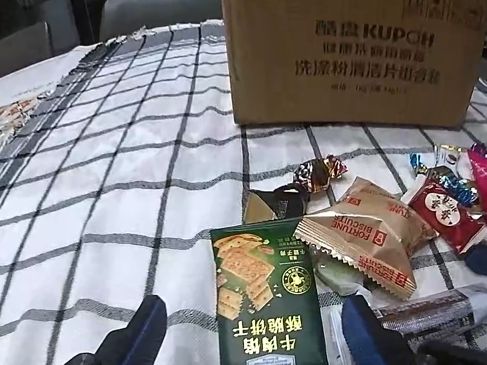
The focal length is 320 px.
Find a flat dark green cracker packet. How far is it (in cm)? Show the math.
Location: (270, 306)
Endpoints: (216, 308), (318, 300)
Apparent size = sqrt((318 - 216)^2 + (308 - 300)^2) = 102 px
Actual size ≈ 4.6 cm
Depth = focal length * actual size / apparent size = 320 * 4.6 / 102 = 14.4 cm
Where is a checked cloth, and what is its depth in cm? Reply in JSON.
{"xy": [63, 188], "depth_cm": 23.1}
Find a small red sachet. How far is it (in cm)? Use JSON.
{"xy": [447, 217], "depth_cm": 16.8}
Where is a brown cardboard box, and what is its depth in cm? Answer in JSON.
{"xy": [355, 40], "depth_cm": 20.5}
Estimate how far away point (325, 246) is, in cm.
14.8
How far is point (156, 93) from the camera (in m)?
0.341
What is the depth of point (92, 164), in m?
0.251
